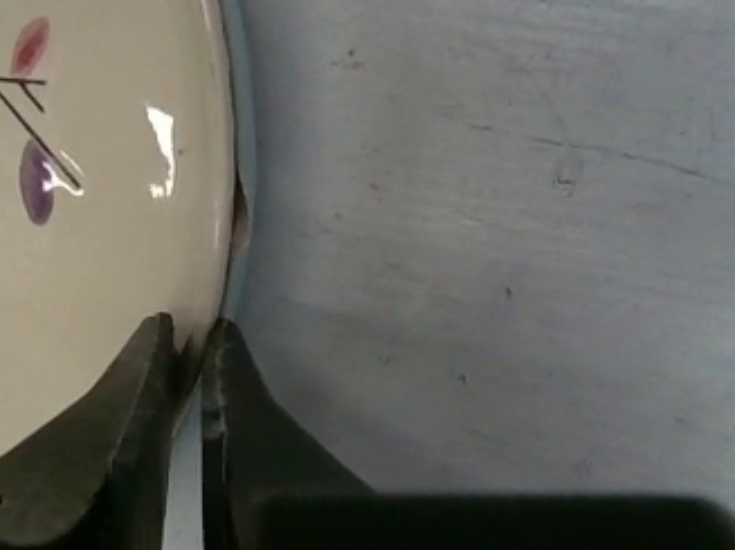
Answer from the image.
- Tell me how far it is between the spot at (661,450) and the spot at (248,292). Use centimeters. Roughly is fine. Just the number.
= 8
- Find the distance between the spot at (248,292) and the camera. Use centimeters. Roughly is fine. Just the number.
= 17
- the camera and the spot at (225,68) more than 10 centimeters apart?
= Yes.
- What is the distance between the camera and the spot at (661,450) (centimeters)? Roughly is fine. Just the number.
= 15
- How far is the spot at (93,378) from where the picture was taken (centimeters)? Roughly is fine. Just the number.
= 16
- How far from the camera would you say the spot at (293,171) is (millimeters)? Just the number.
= 160
